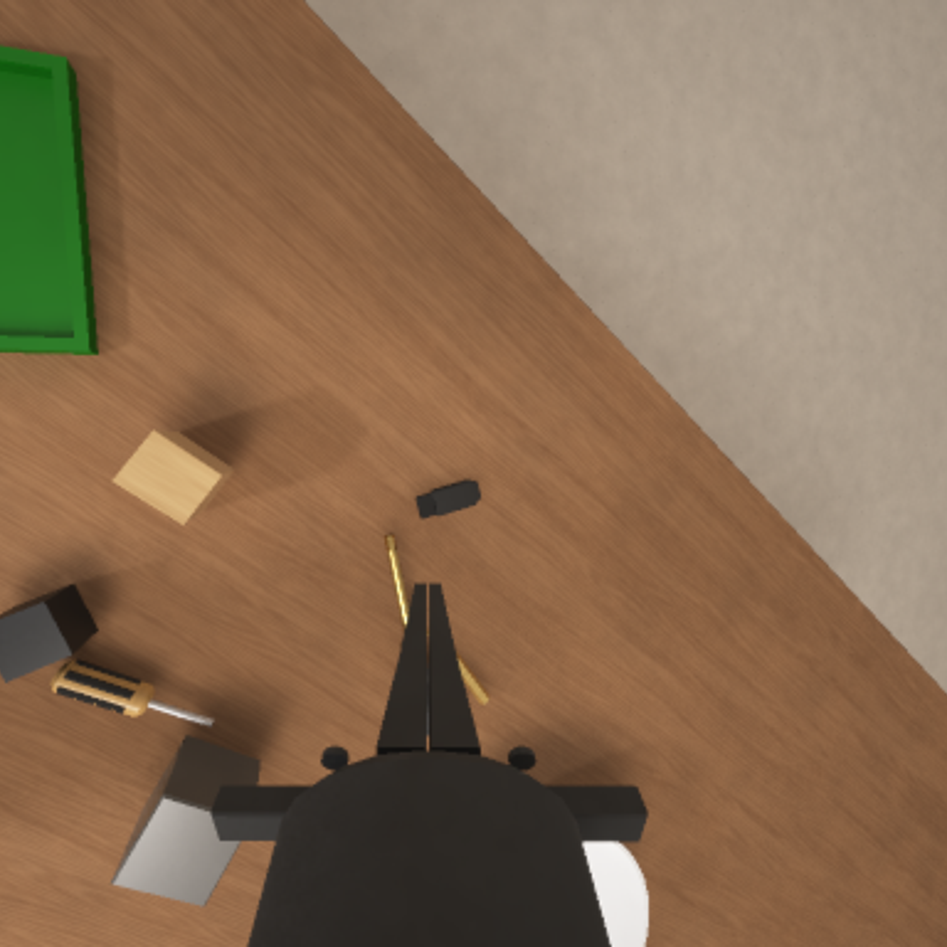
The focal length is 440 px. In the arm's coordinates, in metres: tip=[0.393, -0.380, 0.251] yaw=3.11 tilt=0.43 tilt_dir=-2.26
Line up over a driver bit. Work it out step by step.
Driver bit: at (472, 681)
Going straight down, the gripper lands at: (366, 516)
Error right in the image: about 0.077 m
Error up in the image: about -0.127 m
Image right, in the arm's axes = (cos(yaw), sin(yaw)) = (cos(3.11), sin(3.11)) = (-1.000, 0.032)
Image up, in the arm's axes = (-sin(yaw), cos(yaw)) = (-0.032, -1.000)
Move = error right * image right + error up * image up = 0.077 * (-1.000, 0.032) + (-0.127) * (-0.032, -1.000) = (-0.073, 0.129) m
Target = tip + move = (0.393, -0.380) + (-0.073, 0.129) = (0.320, -0.251) m
Length of the move = sqrt((-0.073)^2 + 0.129^2) = 0.148 m
Lined up to begin with (within 0.02 m)? 0.148 >= 0.02, so no
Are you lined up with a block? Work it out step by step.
Block: at (173, 474)
Going straight down, the gripper lands at: (366, 516)
Error right in the image: about -0.106 m
Error up in the image: about 0.035 m
Image right, in the arm's axes = (cos(yaw), sin(yaw)) = (cos(3.11), sin(3.11)) = (-1.000, 0.032)
Image up, in the arm's axes = (-sin(yaw), cos(yaw)) = (-0.032, -1.000)
Move = error right * image right + error up * image up = -0.106 * (-1.000, 0.032) + 0.035 * (-0.032, -1.000) = (0.105, -0.038) m
Target = tip + move = (0.393, -0.380) + (0.105, -0.038) = (0.498, -0.418) m
Length of the move = sqrt(0.105^2 + (-0.038)^2) = 0.112 m
Lined up (within 0.02 m)? 0.112 >= 0.02, so no
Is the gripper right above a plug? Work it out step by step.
Plug: at (450, 499)
Going straight down, the gripper lands at: (366, 516)
Error right in the image: about 0.060 m
Error up in the image: about 0.011 m
Image right, in the arm's axes = (cos(yaw), sin(yaw)) = (cos(3.11), sin(3.11)) = (-1.000, 0.032)
Image up, in the arm's axes = (-sin(yaw), cos(yaw)) = (-0.032, -1.000)
Move = error right * image right + error up * image up = 0.060 * (-1.000, 0.032) + 0.011 * (-0.032, -1.000) = (-0.060, -0.009) m
Target = tip + move = (0.393, -0.380) + (-0.060, -0.009) = (0.333, -0.389) m
Length of the move = sqrt((-0.060)^2 + (-0.009)^2) = 0.061 m
Lined up (within 0.02 m)? 0.061 >= 0.02, so no
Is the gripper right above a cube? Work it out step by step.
Cube: at (38, 632)
Going straight down, the gripper lands at: (366, 516)
Error right in the image: about -0.178 m
Error up in the image: about -0.049 m
Image right, in the arm's axes = (cos(yaw), sin(yaw)) = (cos(3.11), sin(3.11)) = (-1.000, 0.032)
Image up, in the arm's axes = (-sin(yaw), cos(yaw)) = (-0.032, -1.000)
Move = error right * image right + error up * image up = -0.178 * (-1.000, 0.032) + (-0.049) * (-0.032, -1.000) = (0.180, 0.043) m
Target = tip + move = (0.393, -0.380) + (0.180, 0.043) = (0.573, -0.337) m
Length of the move = sqrt(0.180^2 + 0.043^2) = 0.185 m
Lined up (within 0.02 m)? 0.185 >= 0.02, so no
